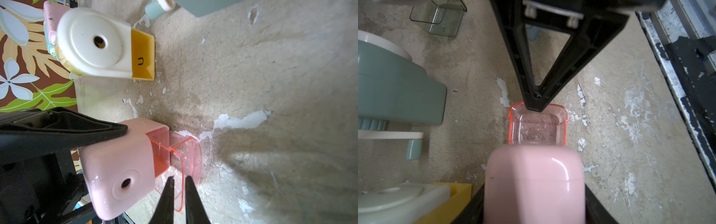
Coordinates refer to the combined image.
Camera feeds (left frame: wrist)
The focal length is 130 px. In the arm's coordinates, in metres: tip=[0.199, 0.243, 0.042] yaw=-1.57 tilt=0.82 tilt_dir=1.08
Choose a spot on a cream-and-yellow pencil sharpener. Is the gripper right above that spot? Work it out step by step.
Cream-and-yellow pencil sharpener: pixel (92, 42)
Going straight down, the gripper lands at: (204, 165)
Gap right in the picture ~ -0.056 m
Gap up in the picture ~ 0.099 m
Picture right, in the arm's axes = (cos(yaw), sin(yaw)) = (cos(-1.57), sin(-1.57)) = (0.001, -1.000)
Picture up, in the arm's axes = (-sin(yaw), cos(yaw)) = (1.000, 0.001)
Move = gap right * picture right + gap up * picture up = -0.056 * (0.001, -1.000) + 0.099 * (1.000, 0.001) = (0.099, 0.056) m
Goal = tip + move = (0.199, 0.243) + (0.099, 0.056) = (0.298, 0.299) m
Distance to move = sqrt(0.099**2 + 0.056**2) = 0.114 m
Lined up (within 0.02 m)? 0.114 >= 0.02, so no
